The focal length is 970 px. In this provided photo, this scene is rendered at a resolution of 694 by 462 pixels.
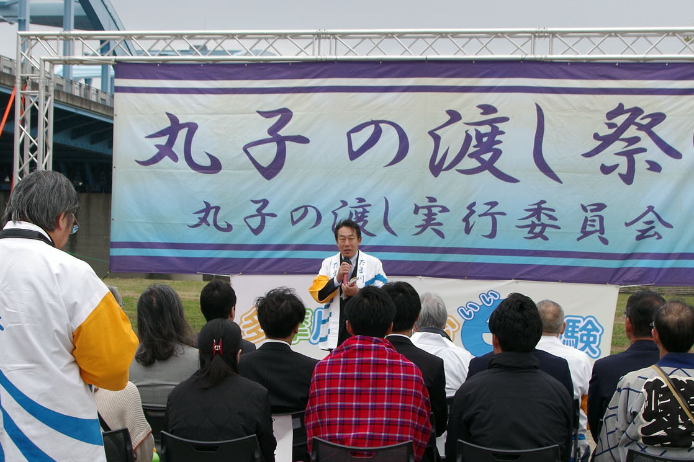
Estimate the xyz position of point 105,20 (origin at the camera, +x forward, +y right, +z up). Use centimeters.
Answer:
(5240, -1298, 1131)

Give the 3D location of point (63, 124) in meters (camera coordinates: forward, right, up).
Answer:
(30.04, -8.77, 3.28)

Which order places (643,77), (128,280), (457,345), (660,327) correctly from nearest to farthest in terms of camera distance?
1. (660,327)
2. (457,345)
3. (643,77)
4. (128,280)

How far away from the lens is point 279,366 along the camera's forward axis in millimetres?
4356

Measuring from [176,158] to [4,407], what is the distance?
5462 mm

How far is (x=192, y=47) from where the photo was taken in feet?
26.0

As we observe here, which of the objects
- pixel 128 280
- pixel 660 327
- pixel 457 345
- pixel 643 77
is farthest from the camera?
pixel 128 280

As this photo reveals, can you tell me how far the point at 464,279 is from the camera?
7500 millimetres

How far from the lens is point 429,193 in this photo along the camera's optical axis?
7.55 metres

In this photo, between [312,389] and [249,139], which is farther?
[249,139]

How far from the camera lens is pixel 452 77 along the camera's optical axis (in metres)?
7.54

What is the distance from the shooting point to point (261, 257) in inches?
307

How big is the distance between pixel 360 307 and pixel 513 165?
3.91 m

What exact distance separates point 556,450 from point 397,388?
634mm

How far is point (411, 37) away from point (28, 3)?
4064cm

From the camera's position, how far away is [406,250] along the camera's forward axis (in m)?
7.56

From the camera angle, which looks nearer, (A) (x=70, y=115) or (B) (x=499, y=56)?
(B) (x=499, y=56)

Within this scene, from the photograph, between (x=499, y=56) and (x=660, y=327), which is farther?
(x=499, y=56)

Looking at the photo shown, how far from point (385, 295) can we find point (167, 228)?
14.0 ft

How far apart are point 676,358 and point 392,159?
415 centimetres

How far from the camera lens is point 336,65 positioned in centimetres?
769

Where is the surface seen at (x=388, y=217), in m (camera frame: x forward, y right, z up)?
(7.59, 0.32, 0.11)

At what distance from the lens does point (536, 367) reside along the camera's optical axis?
385cm
